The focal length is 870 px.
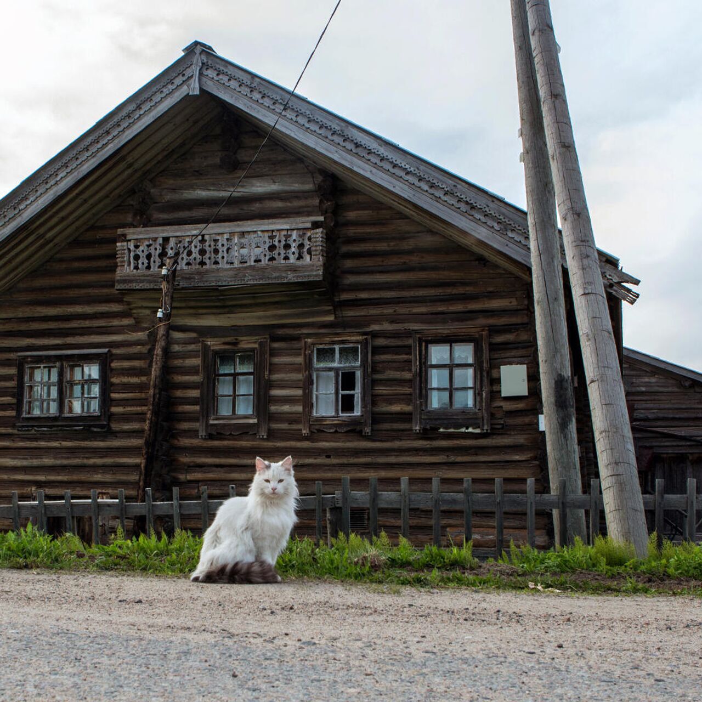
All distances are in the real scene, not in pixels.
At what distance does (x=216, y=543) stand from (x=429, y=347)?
22.2 feet

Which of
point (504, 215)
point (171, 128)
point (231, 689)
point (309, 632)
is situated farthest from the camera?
point (171, 128)

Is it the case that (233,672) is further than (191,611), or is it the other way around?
(191,611)

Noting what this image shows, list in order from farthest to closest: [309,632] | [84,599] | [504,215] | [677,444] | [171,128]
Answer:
[677,444] → [171,128] → [504,215] → [84,599] → [309,632]

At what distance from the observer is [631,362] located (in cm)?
2291

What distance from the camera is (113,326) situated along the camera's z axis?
52.9ft

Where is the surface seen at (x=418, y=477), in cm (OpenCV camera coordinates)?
(109, 206, 1411)

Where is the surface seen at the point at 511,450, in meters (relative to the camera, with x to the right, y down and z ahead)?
(2.56, 1.58, 13.75)

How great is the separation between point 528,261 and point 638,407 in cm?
1116

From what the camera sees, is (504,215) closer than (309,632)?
No

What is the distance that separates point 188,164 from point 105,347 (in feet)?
12.2

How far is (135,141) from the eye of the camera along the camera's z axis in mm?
15367

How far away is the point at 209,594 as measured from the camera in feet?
23.8

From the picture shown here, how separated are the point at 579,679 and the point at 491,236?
933 centimetres

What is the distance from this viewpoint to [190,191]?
15.8 metres

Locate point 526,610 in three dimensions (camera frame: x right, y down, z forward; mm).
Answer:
(1329, 1964, 6547)

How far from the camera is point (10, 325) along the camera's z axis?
16641mm

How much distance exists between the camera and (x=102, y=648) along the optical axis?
502 centimetres

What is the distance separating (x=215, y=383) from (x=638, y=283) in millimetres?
7289

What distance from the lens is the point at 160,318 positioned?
14.4 meters

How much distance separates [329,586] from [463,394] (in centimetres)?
670

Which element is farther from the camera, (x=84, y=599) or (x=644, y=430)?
(x=644, y=430)

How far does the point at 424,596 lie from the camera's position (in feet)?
23.9
